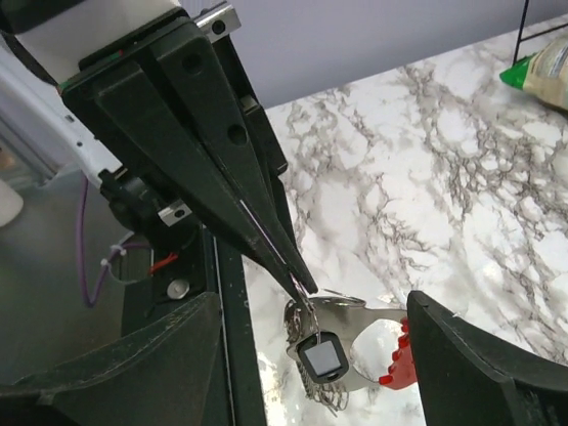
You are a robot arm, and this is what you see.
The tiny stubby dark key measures 2 centimetres across.
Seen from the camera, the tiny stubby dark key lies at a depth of 19 centimetres.
